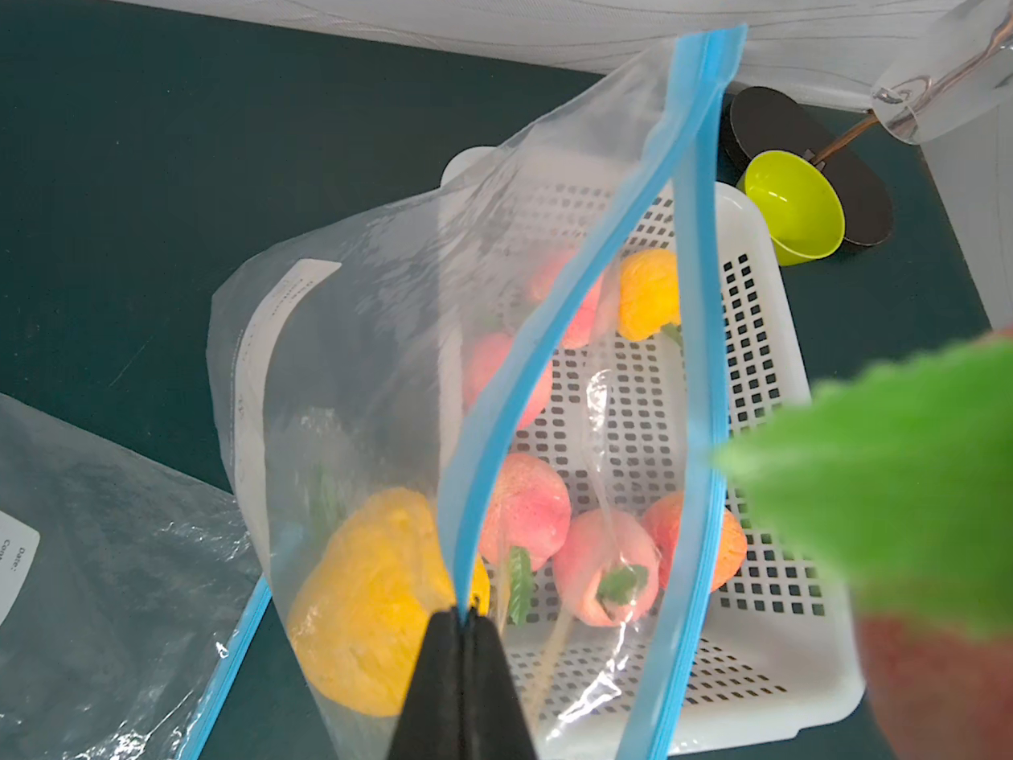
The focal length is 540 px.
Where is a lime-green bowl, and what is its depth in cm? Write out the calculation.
Location: (792, 207)
Endpoints: (769, 151), (822, 257)
Size in pixels = sqrt((822 - 769)^2 + (257 - 151)^2) = 119 px
Real size: about 11.3 cm
Distance from the camera = focal length * real size / size in pixels = 540 * 11.3 / 119 = 51.3 cm
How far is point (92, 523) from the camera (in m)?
0.339
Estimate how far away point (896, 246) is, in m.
0.616
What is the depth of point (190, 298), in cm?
40.2
